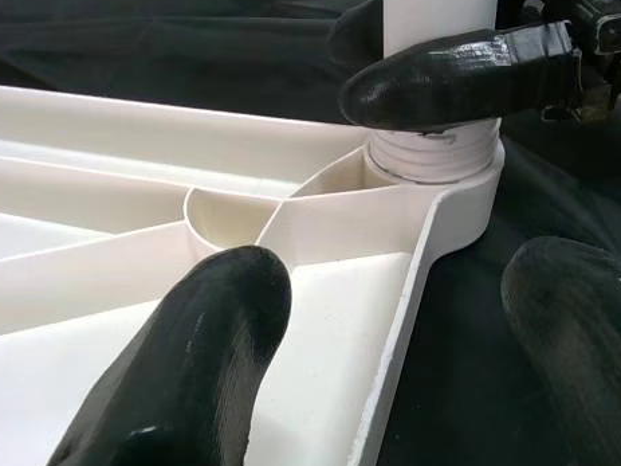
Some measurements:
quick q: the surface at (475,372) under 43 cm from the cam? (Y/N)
Y
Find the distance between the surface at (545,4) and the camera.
16.4 cm
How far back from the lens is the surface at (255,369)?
8.6 cm
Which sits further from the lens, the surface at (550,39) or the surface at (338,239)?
The surface at (338,239)
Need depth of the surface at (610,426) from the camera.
6.6 cm
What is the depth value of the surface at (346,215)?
19.9 cm
